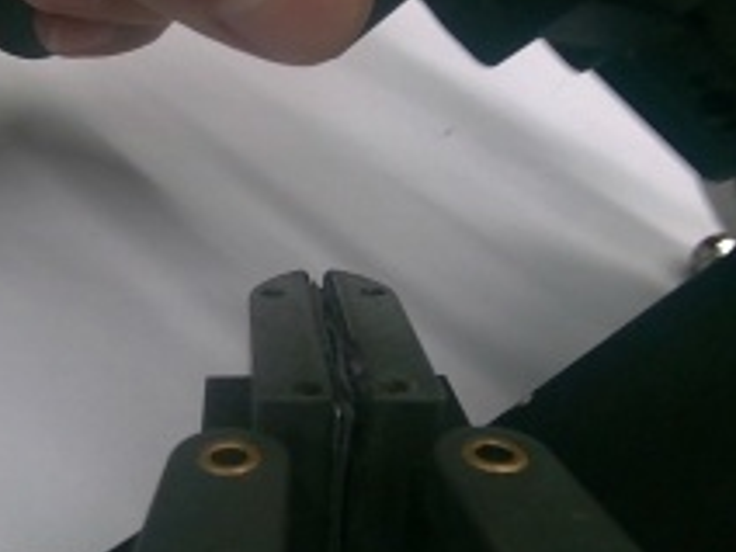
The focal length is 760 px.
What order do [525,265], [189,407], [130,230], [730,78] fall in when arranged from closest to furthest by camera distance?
[730,78] → [189,407] → [130,230] → [525,265]

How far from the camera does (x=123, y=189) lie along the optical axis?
16.6 cm

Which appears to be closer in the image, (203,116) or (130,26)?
(130,26)

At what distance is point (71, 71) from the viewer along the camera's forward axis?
18.9cm

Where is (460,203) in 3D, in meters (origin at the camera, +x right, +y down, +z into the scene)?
(0.021, -0.018, 0.190)

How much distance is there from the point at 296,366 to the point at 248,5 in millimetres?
42

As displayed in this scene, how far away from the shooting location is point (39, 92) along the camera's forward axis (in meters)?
0.180

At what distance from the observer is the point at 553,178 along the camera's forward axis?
0.672 feet

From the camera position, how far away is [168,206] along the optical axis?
16.5 cm

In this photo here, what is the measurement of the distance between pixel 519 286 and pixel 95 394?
96mm

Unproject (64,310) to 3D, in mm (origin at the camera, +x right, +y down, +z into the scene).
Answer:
(-59, 7, 141)

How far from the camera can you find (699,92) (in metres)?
0.116

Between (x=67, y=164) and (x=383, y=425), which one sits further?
(x=67, y=164)

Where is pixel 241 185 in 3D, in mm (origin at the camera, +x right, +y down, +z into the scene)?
(-30, -21, 175)

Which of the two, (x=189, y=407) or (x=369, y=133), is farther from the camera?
(x=369, y=133)

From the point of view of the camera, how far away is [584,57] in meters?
0.114

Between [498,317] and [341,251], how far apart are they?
0.036 meters

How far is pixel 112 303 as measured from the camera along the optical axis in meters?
0.144

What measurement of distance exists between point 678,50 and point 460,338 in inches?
2.77

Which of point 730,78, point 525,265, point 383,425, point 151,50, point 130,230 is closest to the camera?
point 383,425

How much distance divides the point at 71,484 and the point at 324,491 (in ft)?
0.209

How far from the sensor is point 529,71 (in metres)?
0.238

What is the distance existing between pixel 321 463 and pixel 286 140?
0.128 m
